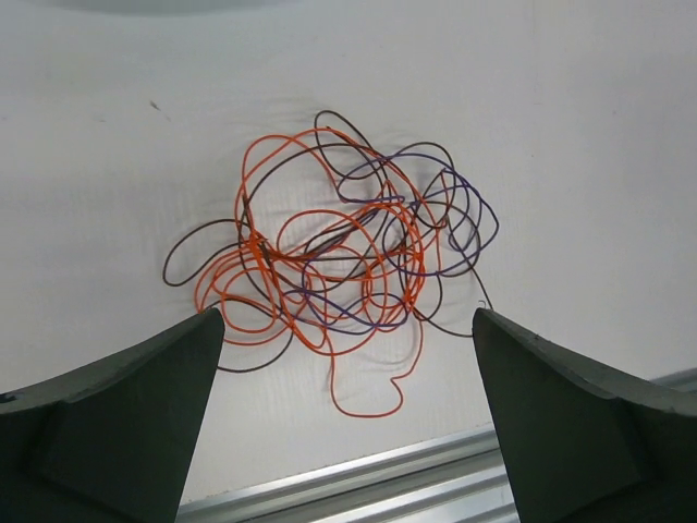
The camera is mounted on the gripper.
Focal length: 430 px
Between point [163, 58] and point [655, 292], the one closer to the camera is point [163, 58].
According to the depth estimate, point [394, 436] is 0.34 m from the camera.
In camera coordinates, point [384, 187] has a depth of 0.32 m.
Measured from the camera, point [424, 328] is 0.34 m away.
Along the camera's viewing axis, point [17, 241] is 0.26 m out.
